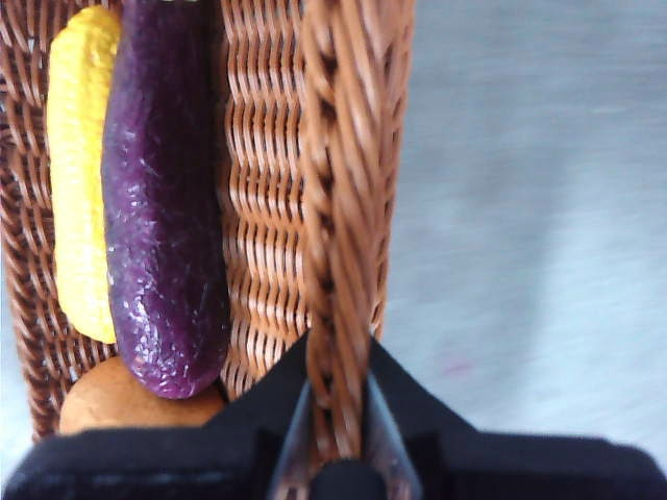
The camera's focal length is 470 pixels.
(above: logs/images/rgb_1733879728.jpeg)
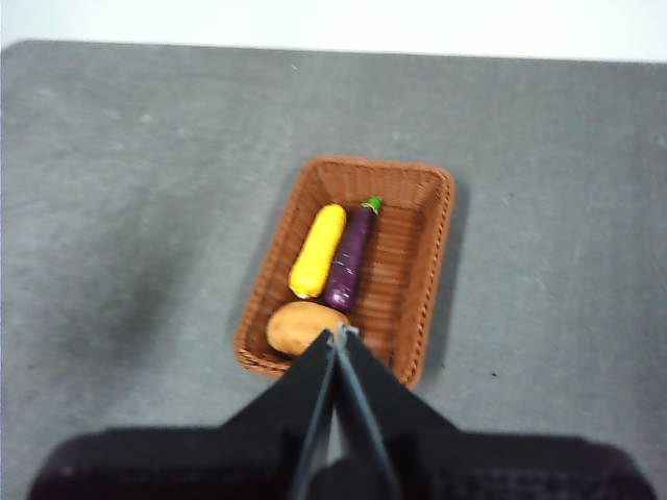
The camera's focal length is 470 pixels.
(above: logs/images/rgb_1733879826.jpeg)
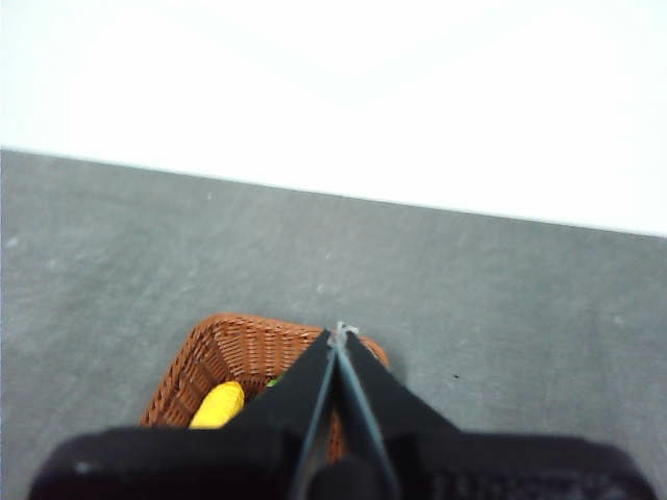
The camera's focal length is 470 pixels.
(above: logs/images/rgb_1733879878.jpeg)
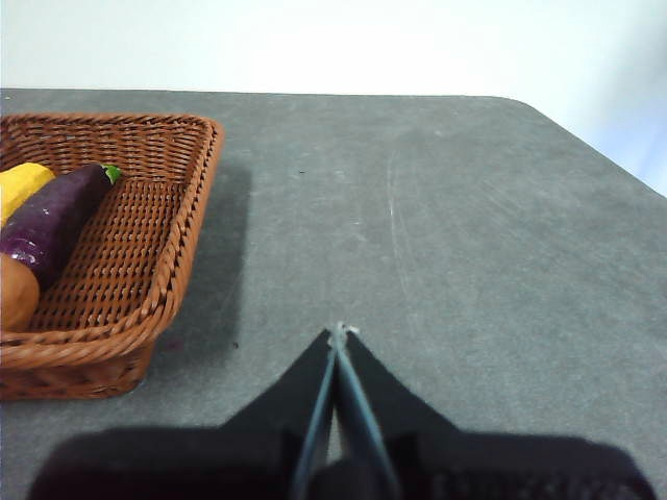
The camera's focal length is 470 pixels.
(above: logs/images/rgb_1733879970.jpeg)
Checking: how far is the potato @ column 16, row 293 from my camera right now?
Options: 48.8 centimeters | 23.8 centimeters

23.8 centimeters

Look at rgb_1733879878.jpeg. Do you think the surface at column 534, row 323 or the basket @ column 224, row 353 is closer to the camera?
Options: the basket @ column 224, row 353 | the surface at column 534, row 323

the basket @ column 224, row 353

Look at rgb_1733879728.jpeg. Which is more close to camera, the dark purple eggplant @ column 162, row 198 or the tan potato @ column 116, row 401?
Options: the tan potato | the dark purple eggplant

the dark purple eggplant

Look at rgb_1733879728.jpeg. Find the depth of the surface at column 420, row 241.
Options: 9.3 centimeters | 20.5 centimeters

20.5 centimeters

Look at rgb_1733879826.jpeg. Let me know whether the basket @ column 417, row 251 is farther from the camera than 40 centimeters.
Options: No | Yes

Yes

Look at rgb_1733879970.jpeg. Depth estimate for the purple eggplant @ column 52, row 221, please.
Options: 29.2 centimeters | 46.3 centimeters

29.2 centimeters

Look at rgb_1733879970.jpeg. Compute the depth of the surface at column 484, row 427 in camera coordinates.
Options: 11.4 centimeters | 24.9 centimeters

24.9 centimeters

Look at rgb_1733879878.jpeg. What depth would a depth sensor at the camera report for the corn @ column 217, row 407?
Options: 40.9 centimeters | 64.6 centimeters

40.9 centimeters

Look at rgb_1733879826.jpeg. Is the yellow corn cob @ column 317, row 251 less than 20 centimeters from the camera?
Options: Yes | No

No

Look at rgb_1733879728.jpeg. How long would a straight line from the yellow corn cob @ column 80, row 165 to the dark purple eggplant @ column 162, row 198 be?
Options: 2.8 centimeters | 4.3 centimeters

4.3 centimeters

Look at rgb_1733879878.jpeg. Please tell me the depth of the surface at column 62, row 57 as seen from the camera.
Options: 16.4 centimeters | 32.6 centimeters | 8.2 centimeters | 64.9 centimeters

64.9 centimeters

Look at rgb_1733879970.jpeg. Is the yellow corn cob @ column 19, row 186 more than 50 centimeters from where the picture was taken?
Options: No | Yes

No

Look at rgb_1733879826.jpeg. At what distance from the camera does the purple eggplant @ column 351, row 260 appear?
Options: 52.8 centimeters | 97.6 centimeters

52.8 centimeters

